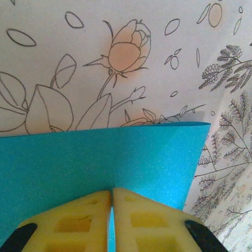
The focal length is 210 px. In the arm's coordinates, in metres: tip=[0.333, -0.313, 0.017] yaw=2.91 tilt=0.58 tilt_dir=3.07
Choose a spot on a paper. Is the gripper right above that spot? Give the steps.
Paper: pixel (93, 170)
Spot straight below the gripper: (110, 198)
Error right in the picture ≈ -0.009 m
Error up in the picture ≈ 0.020 m
Picture right, in the arm's axes = (cos(yaw), sin(yaw)) = (cos(2.91), sin(2.91)) = (-0.973, 0.230)
Picture up, in the arm's axes = (-sin(yaw), cos(yaw)) = (-0.230, -0.973)
Move = error right * picture right + error up * picture up = -0.009 * (-0.973, 0.230) + 0.020 * (-0.230, -0.973) = (0.004, -0.022) m
New position = tip + move = (0.333, -0.313) + (0.004, -0.022) = (0.337, -0.335) m
Distance to move = sqrt(0.004^2 + (-0.022)^2) = 0.022 m
Lined up (within 0.02 m)? 0.022 >= 0.02, so no
